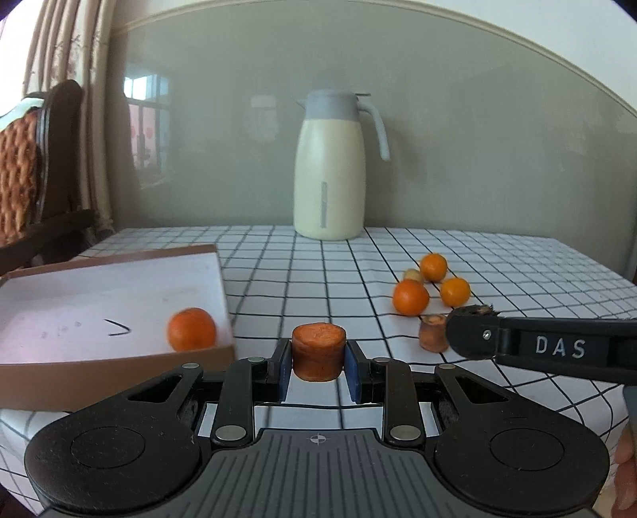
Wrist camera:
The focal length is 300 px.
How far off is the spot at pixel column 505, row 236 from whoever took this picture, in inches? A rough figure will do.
24 inches, roughly.

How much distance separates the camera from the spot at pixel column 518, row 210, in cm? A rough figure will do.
Maybe 65 centimeters.

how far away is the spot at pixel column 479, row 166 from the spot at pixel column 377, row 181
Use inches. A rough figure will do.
11 inches or so.

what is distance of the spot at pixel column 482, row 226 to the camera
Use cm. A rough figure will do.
The spot at pixel column 482, row 226 sits about 67 centimeters away.

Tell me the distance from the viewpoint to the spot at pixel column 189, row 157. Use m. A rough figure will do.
I'd say 0.59 meters.

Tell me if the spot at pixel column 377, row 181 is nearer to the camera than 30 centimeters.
no

